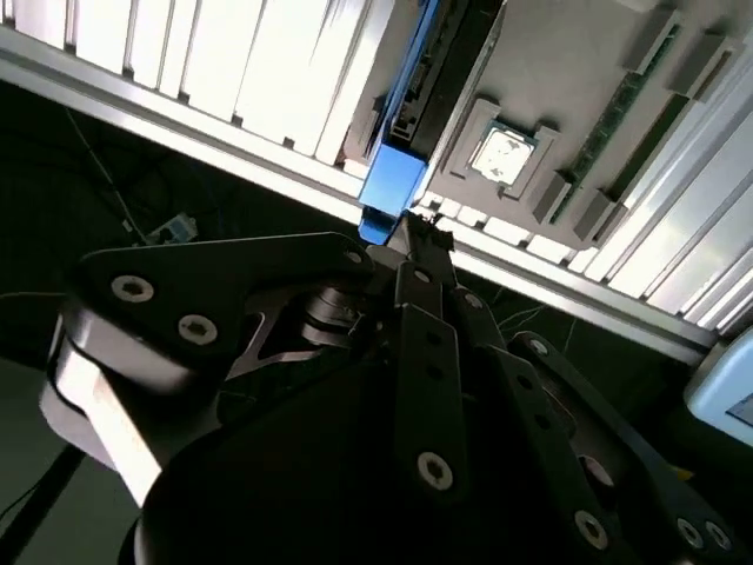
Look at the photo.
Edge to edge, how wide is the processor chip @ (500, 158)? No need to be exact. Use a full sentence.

The breadth of the processor chip @ (500, 158) is about 3 cm.

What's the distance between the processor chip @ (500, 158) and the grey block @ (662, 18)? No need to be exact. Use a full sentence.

The processor chip @ (500, 158) and the grey block @ (662, 18) are 12 cm apart.

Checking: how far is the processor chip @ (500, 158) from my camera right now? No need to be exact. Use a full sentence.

The camera is separated from the processor chip @ (500, 158) by 32 cm.

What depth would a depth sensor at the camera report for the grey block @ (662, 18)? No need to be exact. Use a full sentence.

The picture puts the grey block @ (662, 18) at a depth of 27 cm.

